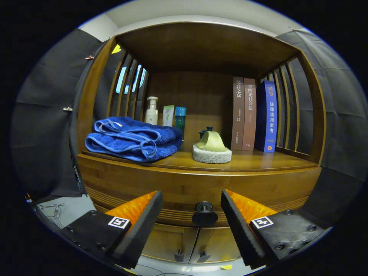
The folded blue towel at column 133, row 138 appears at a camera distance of 20.0 cm.
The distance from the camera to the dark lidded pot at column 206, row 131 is 25.7 cm.
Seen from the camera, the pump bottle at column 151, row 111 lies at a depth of 42.6 cm.
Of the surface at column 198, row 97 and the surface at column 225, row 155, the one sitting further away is the surface at column 198, row 97.
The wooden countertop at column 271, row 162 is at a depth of 20.1 cm.
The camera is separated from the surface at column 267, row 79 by 41.1 cm.
